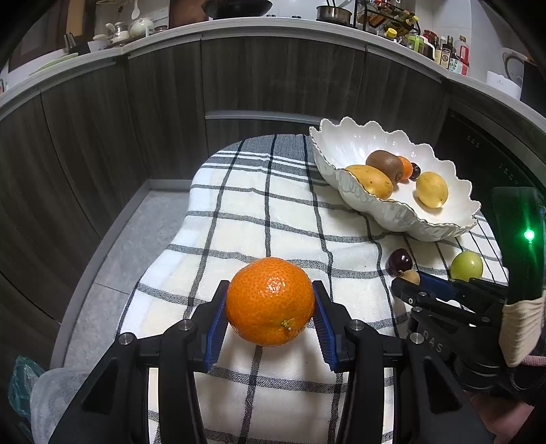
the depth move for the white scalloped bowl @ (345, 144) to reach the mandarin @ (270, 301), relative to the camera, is closer
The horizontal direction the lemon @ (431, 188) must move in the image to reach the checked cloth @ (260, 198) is left.
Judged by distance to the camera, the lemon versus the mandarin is farther.
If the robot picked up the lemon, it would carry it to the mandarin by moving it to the left in the frame.
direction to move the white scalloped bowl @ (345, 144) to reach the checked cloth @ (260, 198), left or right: left
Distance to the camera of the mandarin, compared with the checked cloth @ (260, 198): closer.
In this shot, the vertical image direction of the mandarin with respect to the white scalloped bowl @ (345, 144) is down.
